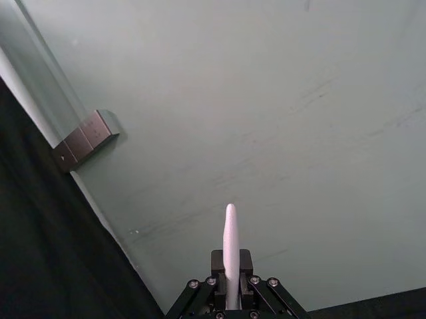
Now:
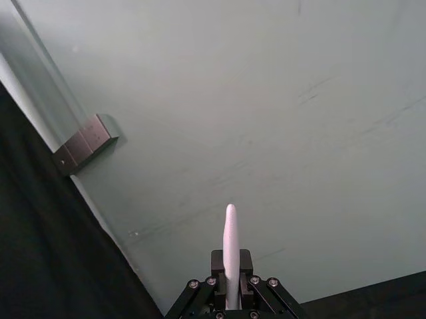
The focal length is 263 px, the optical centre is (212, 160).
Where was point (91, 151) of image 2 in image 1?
[91, 148]
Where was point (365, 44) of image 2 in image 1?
[376, 42]
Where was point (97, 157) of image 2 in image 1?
[97, 153]
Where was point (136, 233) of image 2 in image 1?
[137, 231]
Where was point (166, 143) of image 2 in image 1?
[167, 141]
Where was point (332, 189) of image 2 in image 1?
[337, 191]
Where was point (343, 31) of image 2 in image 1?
[354, 28]
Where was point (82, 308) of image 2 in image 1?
[82, 305]
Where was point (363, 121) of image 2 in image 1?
[372, 122]
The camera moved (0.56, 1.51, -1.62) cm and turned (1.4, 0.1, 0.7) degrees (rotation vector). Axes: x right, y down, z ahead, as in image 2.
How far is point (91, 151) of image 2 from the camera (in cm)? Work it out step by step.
Same point in image 1: (91, 148)
Lens distortion: small
Corrected for the turn = (91, 148) rotated by (-1.4, -0.1, -0.7) degrees = (90, 156)
Parallax in y = 156 - 151 = 5 px, too small to triangulate
Depth by eye ≈ 82.6 cm
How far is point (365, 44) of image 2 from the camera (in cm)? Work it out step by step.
Same point in image 1: (376, 42)
Lens distortion: small
Corrected for the turn = (376, 42) rotated by (-1.4, -0.1, -0.7) degrees = (372, 48)
Parallax in x = 372 - 365 = 7 px, too small to triangulate
Depth by eye ≈ 55.3 cm
